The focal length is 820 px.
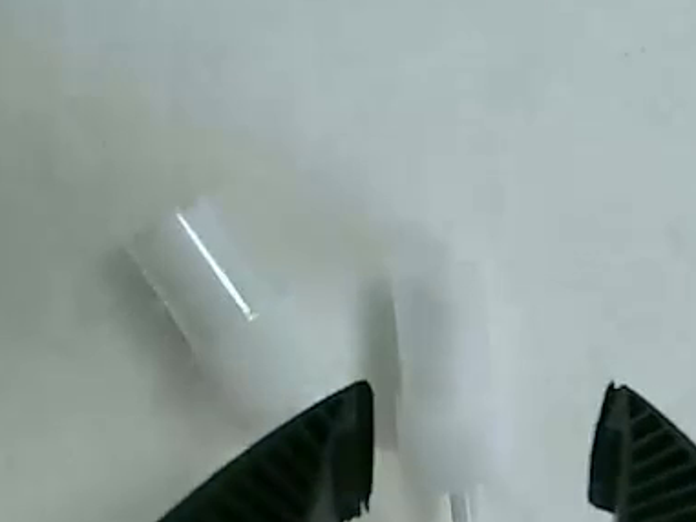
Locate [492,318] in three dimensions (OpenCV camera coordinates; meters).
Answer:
(0.030, 0.012, 0.169)

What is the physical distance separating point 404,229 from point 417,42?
38 millimetres

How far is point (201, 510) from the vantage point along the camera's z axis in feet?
0.350

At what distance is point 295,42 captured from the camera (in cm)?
17.1

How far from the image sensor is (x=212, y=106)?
170mm

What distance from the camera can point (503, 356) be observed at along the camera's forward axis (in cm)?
16.8

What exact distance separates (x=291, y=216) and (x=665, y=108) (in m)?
0.084

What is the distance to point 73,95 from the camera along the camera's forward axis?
0.168 m

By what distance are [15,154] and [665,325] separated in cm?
13.6

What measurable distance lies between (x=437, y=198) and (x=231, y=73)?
0.047 meters

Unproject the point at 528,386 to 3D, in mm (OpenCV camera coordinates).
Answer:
(38, 26, 168)

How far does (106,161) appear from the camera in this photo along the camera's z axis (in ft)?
0.551

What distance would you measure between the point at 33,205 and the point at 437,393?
0.086 m

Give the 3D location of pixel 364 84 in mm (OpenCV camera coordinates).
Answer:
(4, -36, 172)

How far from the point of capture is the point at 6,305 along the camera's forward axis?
16.6 centimetres

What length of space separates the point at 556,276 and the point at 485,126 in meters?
0.035

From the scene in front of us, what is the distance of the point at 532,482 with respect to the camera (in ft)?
0.554

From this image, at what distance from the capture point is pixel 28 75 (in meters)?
0.168
